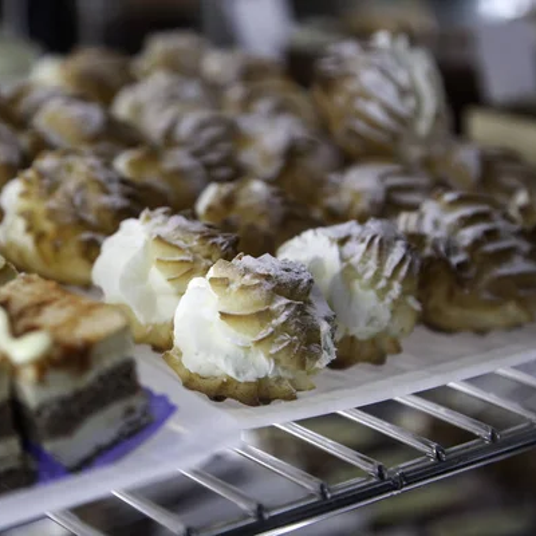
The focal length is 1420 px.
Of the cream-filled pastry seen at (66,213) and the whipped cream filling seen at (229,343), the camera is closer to the whipped cream filling.
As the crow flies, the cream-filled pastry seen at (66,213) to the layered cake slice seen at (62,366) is 15.0 cm.
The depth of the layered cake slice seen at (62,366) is 46.0 cm.
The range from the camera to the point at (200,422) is 49.0 cm.
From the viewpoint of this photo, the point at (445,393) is 54.4 cm away.
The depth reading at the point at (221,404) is 51.2 cm.
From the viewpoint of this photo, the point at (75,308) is 48.6 cm away.
